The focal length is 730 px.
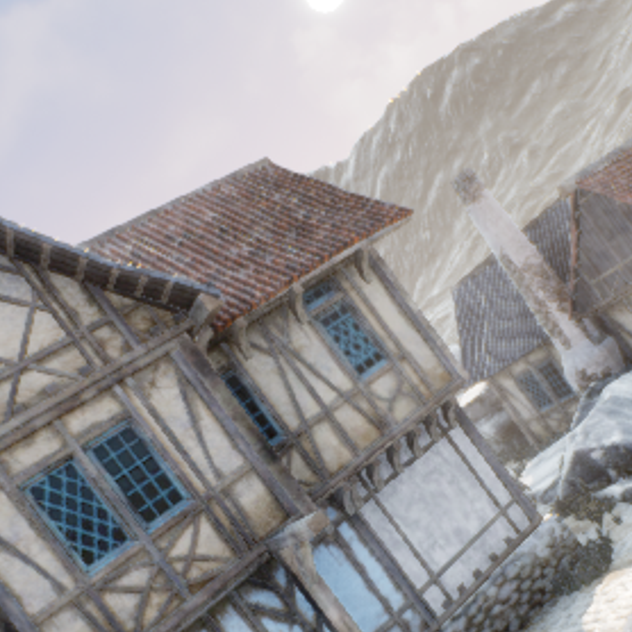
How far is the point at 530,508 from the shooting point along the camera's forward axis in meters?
13.1

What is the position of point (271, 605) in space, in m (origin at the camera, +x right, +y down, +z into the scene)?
(-0.58, 3.80, 9.01)

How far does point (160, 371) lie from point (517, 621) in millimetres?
7432

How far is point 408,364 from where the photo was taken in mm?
12692

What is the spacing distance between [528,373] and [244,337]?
13644mm

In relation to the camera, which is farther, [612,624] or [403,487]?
[403,487]

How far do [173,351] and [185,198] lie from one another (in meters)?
5.67

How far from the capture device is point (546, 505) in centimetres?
1735

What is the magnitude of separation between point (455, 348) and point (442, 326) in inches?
852

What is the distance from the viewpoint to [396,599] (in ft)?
37.2

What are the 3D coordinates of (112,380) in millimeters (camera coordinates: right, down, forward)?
(-2580, 878, 9300)

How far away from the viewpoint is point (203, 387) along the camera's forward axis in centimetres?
975

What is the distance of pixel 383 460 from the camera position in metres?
12.4

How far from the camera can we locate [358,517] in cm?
1168

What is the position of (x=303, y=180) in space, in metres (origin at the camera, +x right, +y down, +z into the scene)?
(-0.23, -2.52, 15.06)

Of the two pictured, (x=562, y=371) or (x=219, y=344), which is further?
(x=562, y=371)

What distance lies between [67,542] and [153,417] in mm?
1889

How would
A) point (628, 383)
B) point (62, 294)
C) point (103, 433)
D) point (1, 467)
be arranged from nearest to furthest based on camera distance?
point (1, 467) → point (103, 433) → point (62, 294) → point (628, 383)

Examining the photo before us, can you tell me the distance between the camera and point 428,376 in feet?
41.9

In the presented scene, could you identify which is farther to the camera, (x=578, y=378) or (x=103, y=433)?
(x=578, y=378)

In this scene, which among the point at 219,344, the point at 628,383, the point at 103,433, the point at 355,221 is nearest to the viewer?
the point at 103,433

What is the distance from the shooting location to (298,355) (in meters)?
11.9

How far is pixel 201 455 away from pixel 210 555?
1312 mm
